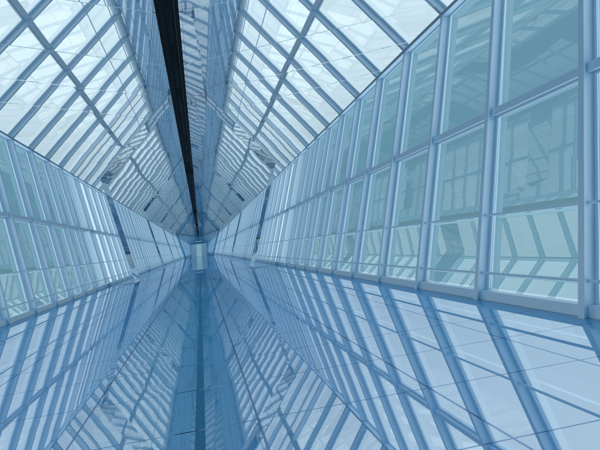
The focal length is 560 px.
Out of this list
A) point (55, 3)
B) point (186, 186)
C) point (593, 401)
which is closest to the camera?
point (593, 401)

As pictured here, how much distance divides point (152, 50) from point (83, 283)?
14.0 m

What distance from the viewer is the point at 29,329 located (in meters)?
10.4

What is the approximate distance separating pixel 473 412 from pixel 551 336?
1833 millimetres

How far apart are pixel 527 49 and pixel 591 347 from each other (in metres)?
42.9

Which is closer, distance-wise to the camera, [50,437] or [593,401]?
[593,401]

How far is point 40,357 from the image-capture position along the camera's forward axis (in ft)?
22.9

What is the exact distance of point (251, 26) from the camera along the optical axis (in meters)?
7.27

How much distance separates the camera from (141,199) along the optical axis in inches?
1319

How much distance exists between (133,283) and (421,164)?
16.0 meters

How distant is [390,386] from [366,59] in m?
8.48

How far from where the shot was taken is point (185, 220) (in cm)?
5303

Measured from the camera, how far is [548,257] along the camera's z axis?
37872mm

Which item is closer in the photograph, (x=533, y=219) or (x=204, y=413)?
(x=204, y=413)

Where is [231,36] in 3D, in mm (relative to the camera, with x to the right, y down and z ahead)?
(-961, -2529, 7409)

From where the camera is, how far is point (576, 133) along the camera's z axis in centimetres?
4142

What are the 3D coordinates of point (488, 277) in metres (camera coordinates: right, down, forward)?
(2.26, 0.60, 7.18)

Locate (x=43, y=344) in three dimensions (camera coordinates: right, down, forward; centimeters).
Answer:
(-330, 146, 808)

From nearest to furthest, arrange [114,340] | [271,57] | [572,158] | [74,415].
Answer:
[74,415] < [114,340] < [271,57] < [572,158]

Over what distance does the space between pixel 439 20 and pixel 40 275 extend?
23.3 metres

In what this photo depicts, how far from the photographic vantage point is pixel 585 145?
208 inches

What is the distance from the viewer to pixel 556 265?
3829 cm

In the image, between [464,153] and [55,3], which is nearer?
[55,3]
